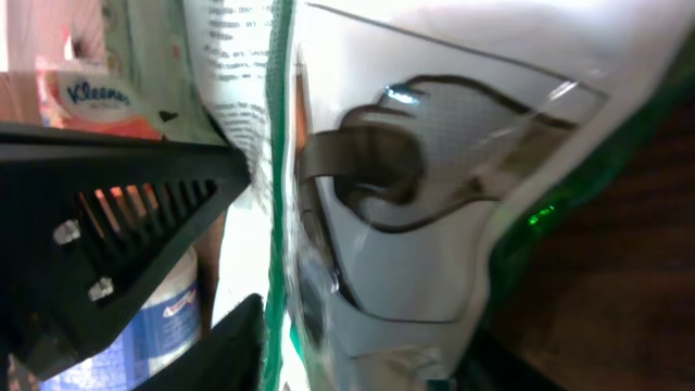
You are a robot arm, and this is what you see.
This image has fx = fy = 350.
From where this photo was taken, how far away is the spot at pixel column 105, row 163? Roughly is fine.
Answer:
0.10 metres.
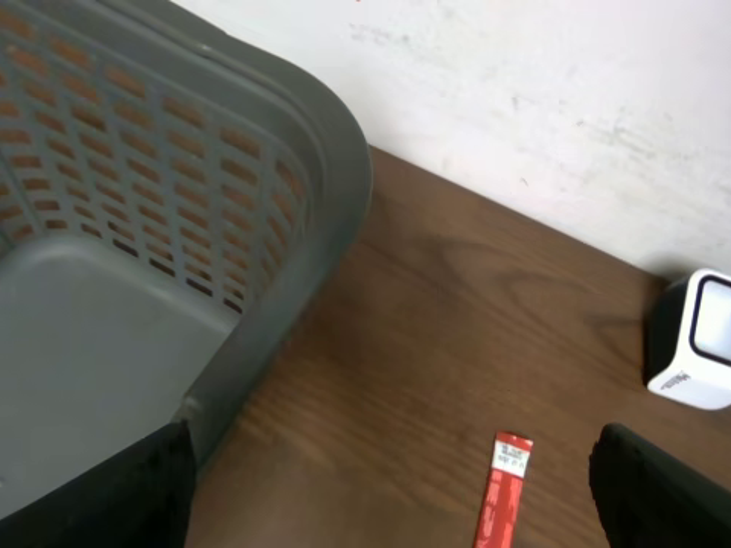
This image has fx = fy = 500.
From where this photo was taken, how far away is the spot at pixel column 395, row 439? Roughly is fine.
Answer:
0.44 metres.
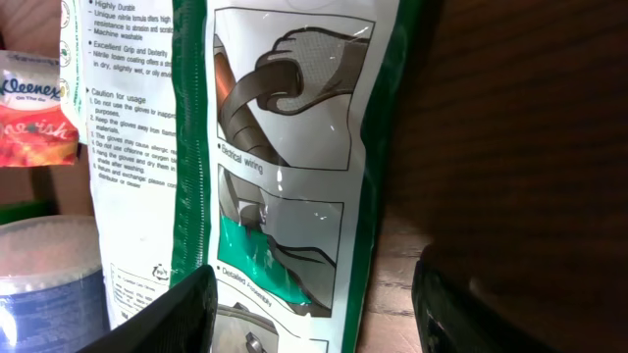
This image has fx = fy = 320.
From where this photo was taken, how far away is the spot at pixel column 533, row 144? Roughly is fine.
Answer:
0.07 metres.
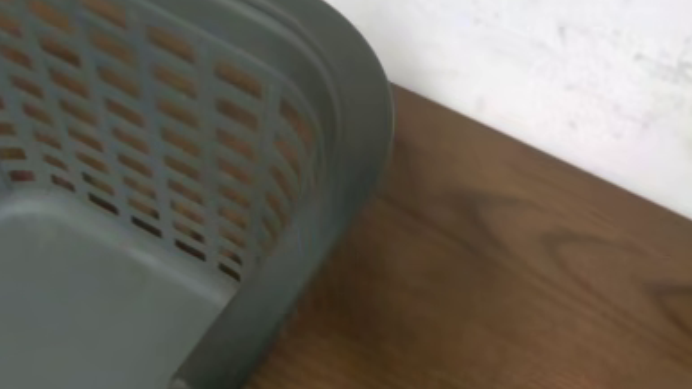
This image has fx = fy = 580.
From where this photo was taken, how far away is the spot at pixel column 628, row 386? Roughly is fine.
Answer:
0.46 metres.
